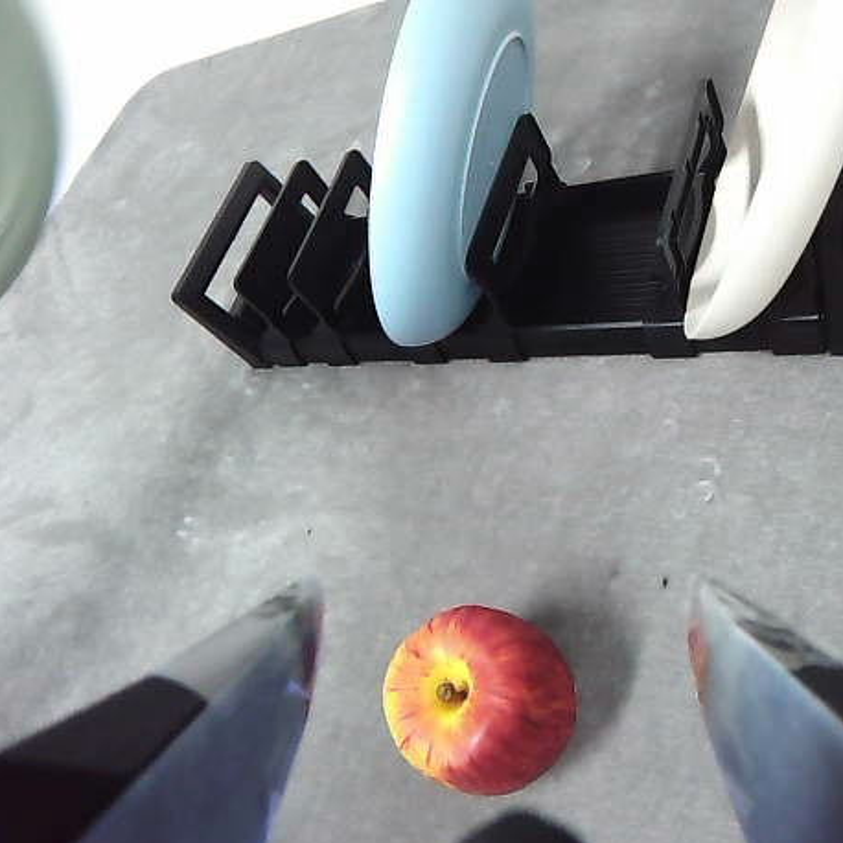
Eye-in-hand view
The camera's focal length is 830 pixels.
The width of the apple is 7 cm.
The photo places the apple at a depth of 31 cm.
